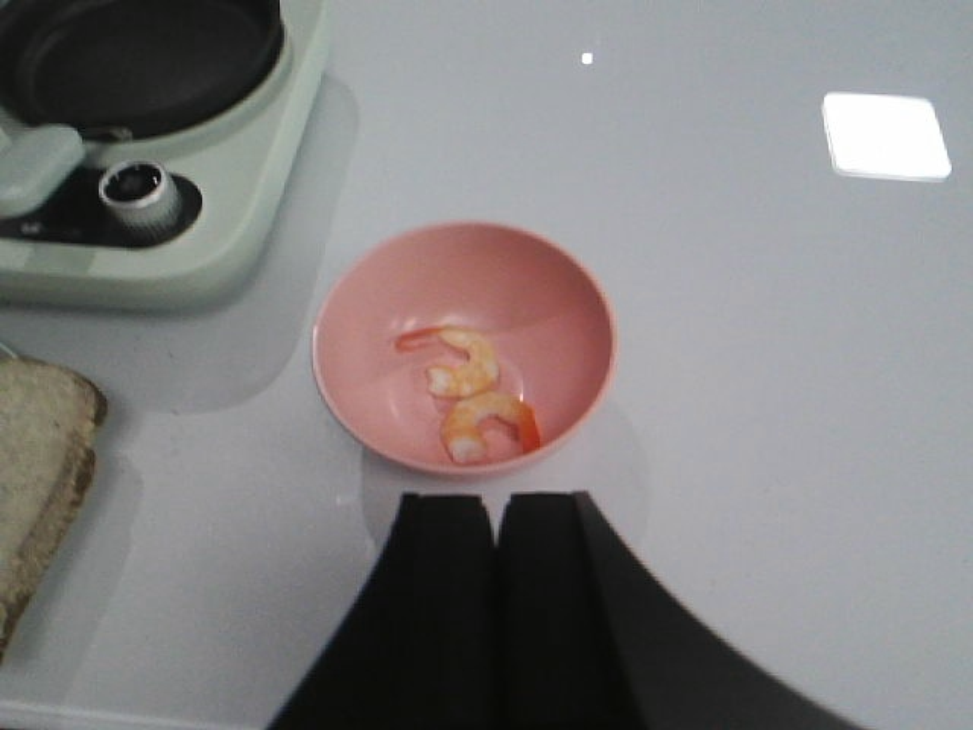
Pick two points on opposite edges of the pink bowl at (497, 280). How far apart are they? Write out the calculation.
True size ≈ 13.2 cm
Edge pixels: (313, 349), (614, 349)
Size in pixels = 614 − 313 = 301 px
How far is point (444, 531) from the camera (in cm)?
10.5
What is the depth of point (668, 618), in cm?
8.1
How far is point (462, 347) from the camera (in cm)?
38.2
